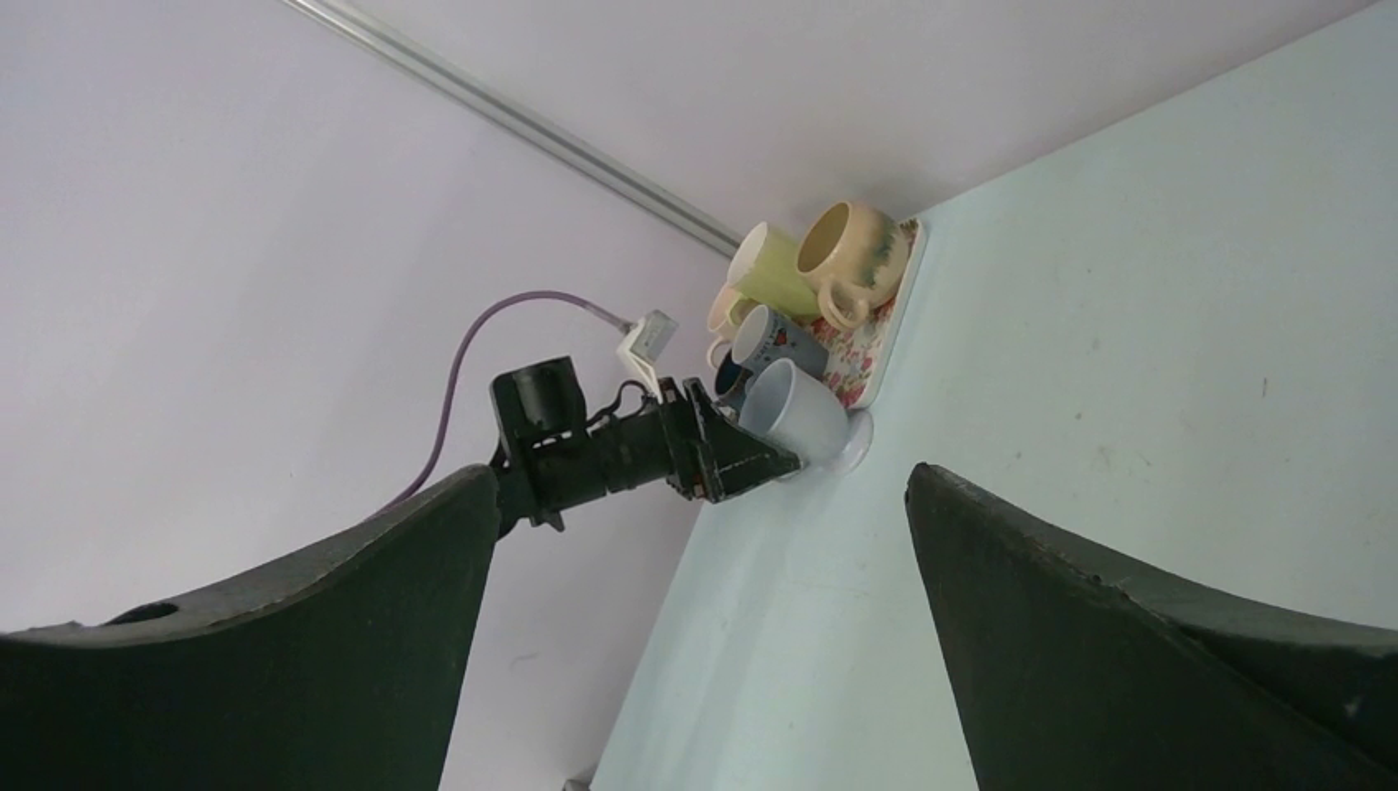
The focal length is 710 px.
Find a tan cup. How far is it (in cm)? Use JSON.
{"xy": [851, 256], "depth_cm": 66.5}
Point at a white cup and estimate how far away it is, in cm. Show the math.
Pixel: (793, 412)
Endpoints: (752, 385), (863, 454)
Size in pixels = sqrt((863 - 752)**2 + (454 - 385)**2) = 131 px
Physical size ~ 12.2 cm
Depth = focal length * physical size / size in pixels = 710 * 12.2 / 131 = 66.1 cm
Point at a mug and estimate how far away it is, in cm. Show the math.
Pixel: (769, 341)
Endpoints: (739, 327), (821, 373)
Size in pixels = sqrt((821 - 739)**2 + (373 - 327)**2) = 94 px
Physical size ~ 10.1 cm
Depth = focal length * physical size / size in pixels = 710 * 10.1 / 94 = 76.3 cm
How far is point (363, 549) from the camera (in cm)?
9.7
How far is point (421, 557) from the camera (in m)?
0.109
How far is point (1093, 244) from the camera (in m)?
0.496
